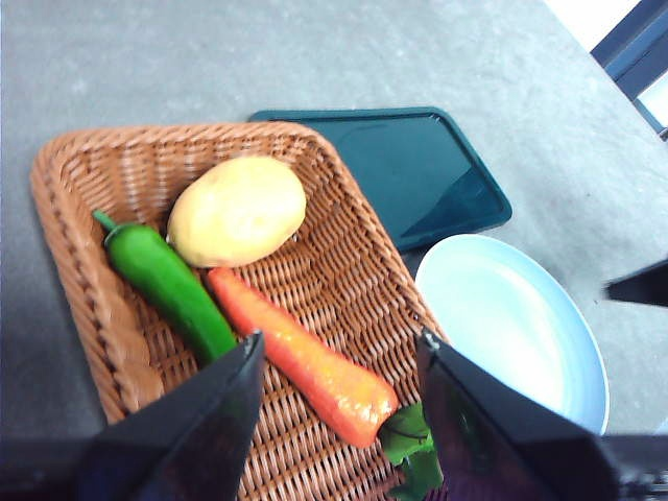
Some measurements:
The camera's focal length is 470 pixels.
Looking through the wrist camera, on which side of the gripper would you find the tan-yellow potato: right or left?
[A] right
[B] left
[B] left

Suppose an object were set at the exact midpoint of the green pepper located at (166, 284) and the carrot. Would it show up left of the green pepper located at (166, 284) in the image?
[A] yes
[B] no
[B] no

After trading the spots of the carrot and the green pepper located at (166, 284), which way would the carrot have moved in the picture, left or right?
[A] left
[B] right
[A] left

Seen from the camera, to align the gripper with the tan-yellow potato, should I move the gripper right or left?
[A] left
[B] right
[A] left

